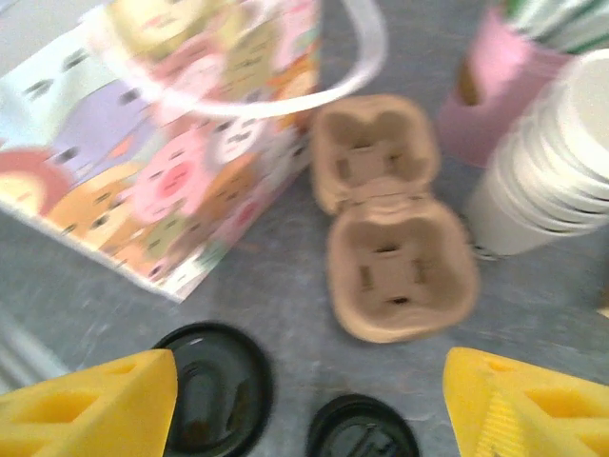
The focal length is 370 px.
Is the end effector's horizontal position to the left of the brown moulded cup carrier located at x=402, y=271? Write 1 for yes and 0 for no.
1
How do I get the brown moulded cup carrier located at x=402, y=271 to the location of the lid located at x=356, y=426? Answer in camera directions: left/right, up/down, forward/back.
1.8 inches left, then 4.3 inches down, then 1.8 inches back
